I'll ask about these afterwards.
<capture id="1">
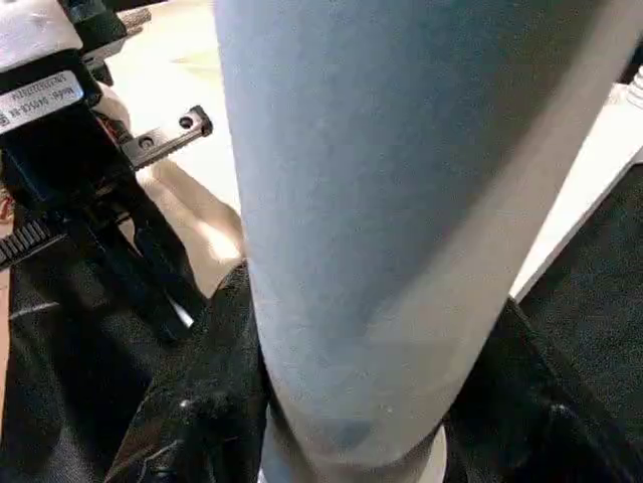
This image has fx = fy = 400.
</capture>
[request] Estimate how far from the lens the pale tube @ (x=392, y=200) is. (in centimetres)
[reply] approx. 4.7 centimetres
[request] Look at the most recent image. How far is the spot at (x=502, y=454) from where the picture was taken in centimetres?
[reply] approx. 7.1 centimetres
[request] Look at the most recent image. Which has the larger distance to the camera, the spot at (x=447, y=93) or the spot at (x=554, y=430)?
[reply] the spot at (x=554, y=430)
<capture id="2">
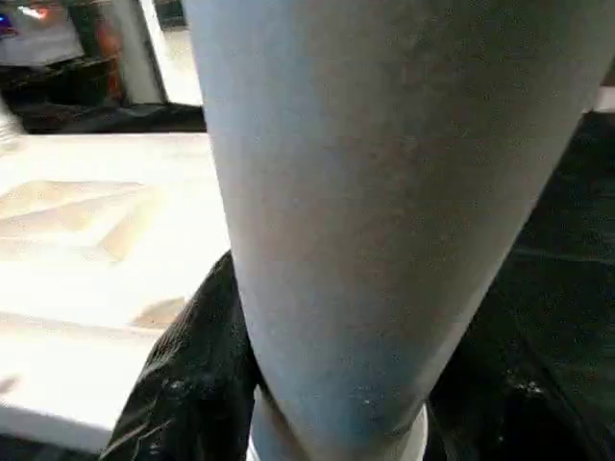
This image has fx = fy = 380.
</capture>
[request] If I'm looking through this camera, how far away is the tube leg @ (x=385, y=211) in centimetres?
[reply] approx. 4.6 centimetres
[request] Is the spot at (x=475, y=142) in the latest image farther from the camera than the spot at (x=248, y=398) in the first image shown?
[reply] no
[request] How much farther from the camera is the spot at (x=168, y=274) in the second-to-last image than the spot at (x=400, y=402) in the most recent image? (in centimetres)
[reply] 10.3 centimetres
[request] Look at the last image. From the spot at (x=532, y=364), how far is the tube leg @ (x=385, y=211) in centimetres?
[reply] approx. 4.6 centimetres
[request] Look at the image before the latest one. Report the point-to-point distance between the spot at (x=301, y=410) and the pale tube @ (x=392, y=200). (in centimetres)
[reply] approx. 4.9 centimetres
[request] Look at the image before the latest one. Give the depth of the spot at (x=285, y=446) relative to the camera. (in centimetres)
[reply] approx. 8.7 centimetres
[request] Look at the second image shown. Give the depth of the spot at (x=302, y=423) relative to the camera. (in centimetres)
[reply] approx. 8.1 centimetres
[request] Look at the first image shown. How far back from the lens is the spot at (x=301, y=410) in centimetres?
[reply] approx. 7.7 centimetres
